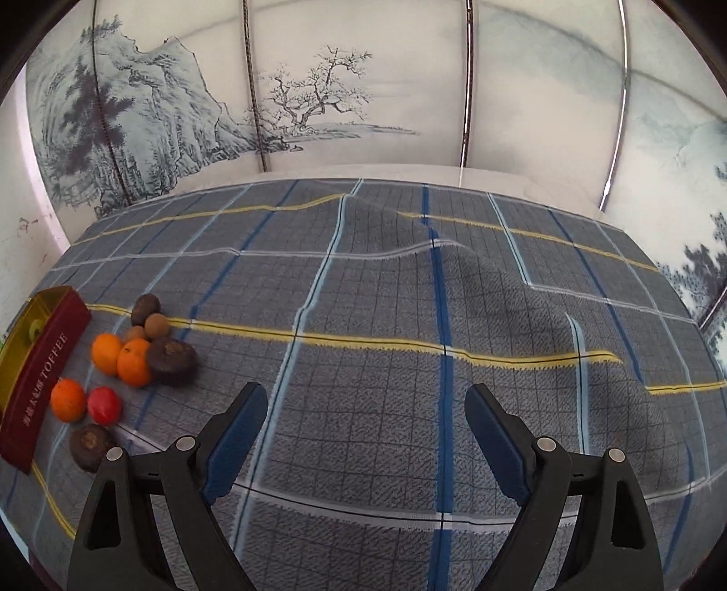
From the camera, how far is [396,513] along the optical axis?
0.11 metres

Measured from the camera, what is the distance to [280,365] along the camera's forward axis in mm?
182

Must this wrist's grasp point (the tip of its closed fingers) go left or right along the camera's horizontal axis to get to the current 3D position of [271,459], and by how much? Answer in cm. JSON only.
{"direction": "left", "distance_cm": 5.4}

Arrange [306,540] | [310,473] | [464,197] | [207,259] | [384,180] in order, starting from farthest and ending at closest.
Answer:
[384,180], [464,197], [207,259], [310,473], [306,540]

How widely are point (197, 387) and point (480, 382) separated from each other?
193 millimetres

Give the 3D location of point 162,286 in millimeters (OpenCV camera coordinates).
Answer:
(-225, -24, 252)

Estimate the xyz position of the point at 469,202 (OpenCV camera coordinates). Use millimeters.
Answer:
(150, -152, 362)

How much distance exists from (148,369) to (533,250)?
39.0 centimetres

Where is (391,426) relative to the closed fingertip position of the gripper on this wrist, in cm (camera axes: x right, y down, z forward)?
(1.4, 3.1, 2.0)

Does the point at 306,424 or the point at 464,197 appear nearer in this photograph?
the point at 306,424

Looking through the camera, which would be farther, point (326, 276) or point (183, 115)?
point (183, 115)

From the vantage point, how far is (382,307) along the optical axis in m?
0.22

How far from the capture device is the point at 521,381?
0.17 meters

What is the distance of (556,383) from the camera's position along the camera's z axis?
0.511ft

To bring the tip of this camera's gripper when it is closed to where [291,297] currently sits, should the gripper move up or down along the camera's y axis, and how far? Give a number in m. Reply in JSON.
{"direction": "up", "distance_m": 0.046}

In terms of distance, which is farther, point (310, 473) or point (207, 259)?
point (207, 259)

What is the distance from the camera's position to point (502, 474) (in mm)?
67

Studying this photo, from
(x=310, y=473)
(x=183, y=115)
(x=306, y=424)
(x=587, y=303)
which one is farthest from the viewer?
(x=183, y=115)

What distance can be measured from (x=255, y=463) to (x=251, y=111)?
27.83 inches

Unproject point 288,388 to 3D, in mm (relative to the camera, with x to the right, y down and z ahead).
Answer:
(-49, 51, 169)

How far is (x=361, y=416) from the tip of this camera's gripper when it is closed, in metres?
0.04

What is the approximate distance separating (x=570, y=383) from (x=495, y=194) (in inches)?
13.39

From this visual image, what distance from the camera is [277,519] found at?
0.11 metres

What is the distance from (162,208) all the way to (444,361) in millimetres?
591

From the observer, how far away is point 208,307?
0.22 m

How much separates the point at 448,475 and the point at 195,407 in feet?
0.54

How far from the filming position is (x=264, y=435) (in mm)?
146
